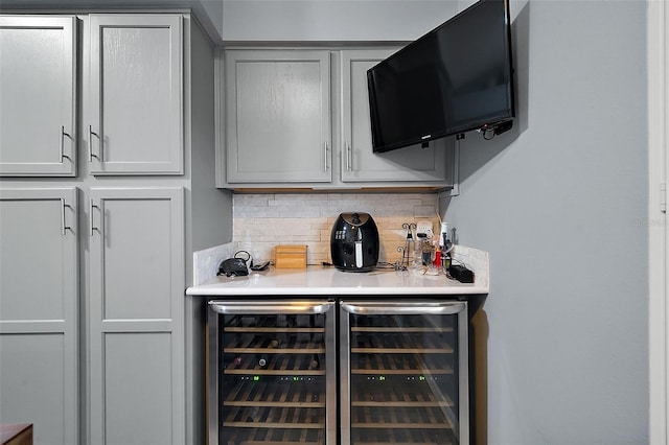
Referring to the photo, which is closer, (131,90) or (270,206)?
(131,90)

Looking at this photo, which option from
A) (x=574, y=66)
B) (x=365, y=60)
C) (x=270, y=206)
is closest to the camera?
(x=574, y=66)

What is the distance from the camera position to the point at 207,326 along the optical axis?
1550 millimetres

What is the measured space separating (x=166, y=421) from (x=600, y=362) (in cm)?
176

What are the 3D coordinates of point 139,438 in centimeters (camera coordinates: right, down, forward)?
(-92, 102, 148)

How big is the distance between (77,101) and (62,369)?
1275 mm

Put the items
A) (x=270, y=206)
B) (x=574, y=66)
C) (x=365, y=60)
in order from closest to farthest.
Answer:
(x=574, y=66)
(x=365, y=60)
(x=270, y=206)

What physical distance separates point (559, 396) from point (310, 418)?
3.61 ft

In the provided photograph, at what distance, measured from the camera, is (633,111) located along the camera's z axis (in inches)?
32.1

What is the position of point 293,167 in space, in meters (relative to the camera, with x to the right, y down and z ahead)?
(-0.25, -0.33, 1.87)

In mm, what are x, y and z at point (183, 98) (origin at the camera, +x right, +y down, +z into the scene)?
(-736, -603, 1520)

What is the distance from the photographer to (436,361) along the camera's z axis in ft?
5.14

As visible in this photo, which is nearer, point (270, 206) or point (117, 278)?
point (117, 278)

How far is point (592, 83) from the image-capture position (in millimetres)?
927

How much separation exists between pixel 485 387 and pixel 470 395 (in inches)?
5.6

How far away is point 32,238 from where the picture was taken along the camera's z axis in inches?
57.9

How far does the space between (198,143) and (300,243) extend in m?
0.94

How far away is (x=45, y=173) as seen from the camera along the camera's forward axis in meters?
1.47

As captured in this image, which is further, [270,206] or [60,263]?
[270,206]

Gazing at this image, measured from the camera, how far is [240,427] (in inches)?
62.0

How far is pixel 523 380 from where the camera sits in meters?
1.25

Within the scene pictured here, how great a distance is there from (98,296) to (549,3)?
2210 millimetres

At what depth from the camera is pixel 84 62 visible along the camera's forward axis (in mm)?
1495
